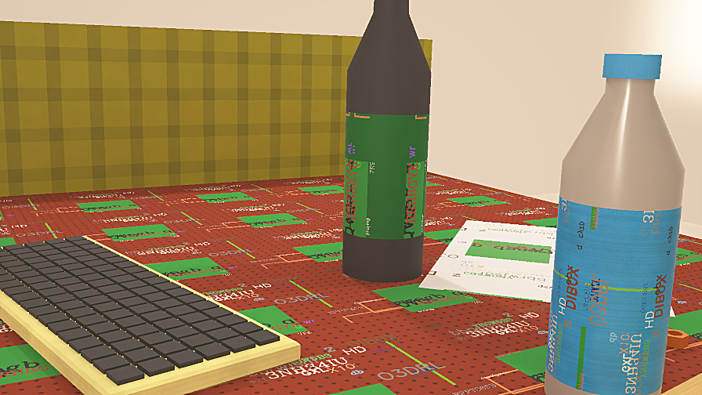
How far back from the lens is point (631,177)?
~38.9 cm.
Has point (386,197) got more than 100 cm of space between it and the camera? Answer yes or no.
No.
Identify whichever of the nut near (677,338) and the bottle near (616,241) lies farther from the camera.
The nut.
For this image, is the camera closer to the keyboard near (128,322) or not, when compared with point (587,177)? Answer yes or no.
No.
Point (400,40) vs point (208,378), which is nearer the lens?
Point (208,378).
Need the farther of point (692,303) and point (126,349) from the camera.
Point (692,303).
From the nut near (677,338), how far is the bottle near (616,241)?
~17.4 cm.
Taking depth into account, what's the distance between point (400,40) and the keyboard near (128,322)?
~32.3 cm.
